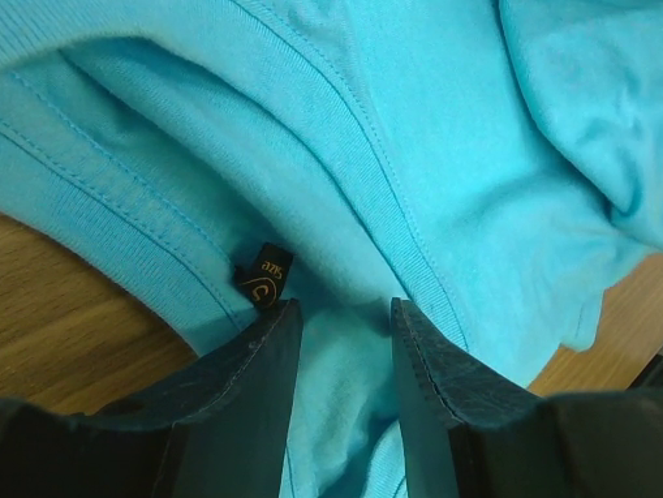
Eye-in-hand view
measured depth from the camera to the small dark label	13.3 cm
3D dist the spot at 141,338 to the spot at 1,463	9.3 cm
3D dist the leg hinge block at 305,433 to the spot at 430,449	can't see any leg hinge block
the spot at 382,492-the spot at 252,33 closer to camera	the spot at 252,33
